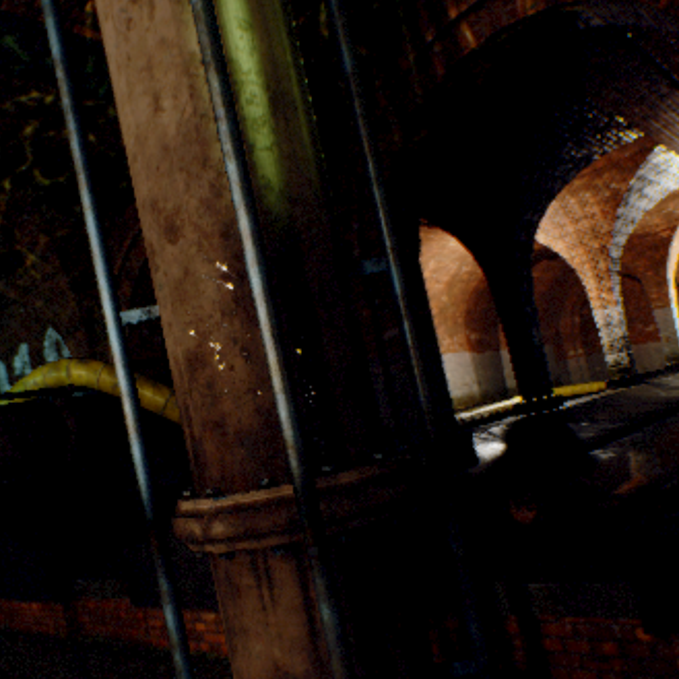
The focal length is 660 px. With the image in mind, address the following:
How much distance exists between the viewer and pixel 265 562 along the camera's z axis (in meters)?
2.89

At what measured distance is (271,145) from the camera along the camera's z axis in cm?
319

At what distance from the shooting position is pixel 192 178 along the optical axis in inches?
122

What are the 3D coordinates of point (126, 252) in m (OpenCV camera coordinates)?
(-3.37, -1.32, 10.09)

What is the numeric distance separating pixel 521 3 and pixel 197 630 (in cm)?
658

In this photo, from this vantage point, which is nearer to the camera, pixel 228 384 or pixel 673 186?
pixel 228 384

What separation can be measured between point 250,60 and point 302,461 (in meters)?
1.90

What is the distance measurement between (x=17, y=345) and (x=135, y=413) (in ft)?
35.0

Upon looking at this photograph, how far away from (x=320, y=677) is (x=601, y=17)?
6271 mm

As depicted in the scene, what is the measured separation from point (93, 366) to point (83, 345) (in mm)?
2179

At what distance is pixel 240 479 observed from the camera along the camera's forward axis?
296 cm

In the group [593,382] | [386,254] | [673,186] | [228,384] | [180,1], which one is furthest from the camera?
[593,382]

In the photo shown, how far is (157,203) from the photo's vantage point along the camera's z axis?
321cm

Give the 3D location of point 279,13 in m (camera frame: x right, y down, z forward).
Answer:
(-0.33, -1.58, 3.46)

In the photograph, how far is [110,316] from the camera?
3.37 metres

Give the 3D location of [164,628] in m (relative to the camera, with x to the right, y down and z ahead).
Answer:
(-1.87, 3.06, 6.47)

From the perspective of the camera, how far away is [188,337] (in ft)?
10.2

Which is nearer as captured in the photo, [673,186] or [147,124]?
[147,124]

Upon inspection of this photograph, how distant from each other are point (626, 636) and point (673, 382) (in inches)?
548

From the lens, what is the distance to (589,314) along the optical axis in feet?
87.7

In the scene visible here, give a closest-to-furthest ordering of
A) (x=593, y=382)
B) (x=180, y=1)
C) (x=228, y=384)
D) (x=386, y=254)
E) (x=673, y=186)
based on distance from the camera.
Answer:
(x=228, y=384), (x=180, y=1), (x=386, y=254), (x=673, y=186), (x=593, y=382)

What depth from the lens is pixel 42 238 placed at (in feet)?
31.2
